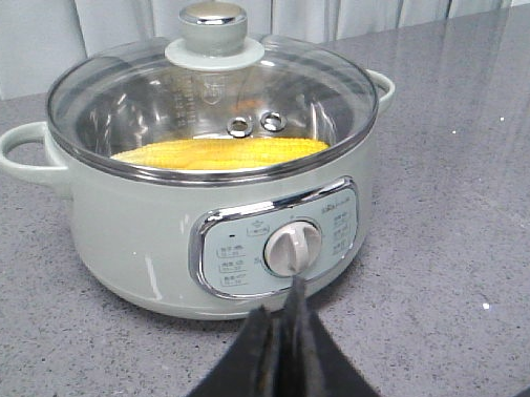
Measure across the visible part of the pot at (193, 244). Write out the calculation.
Actual size: about 26.2 cm
Edge pixels: (96, 277), (327, 50)
Apparent size = sqrt((327 - 96)^2 + (277 - 50)^2) = 324 px
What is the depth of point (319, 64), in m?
0.436
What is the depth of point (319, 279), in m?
0.366
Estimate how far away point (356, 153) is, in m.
0.337
